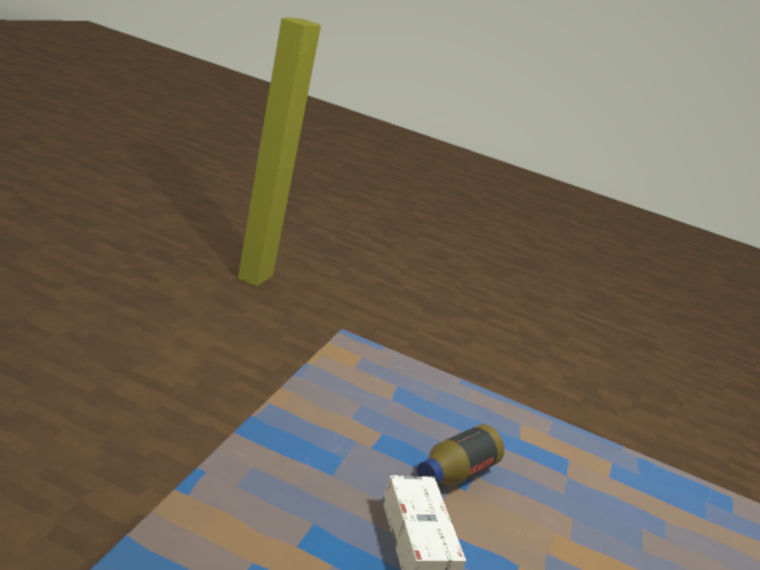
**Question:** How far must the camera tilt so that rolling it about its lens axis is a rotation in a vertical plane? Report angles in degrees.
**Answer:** About 25 degrees

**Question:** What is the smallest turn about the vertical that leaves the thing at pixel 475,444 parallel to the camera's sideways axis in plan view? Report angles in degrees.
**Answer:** About 43 degrees

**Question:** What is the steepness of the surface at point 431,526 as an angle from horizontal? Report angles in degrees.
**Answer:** About 0 degrees

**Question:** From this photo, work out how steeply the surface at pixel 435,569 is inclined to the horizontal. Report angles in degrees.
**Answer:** About 90 degrees

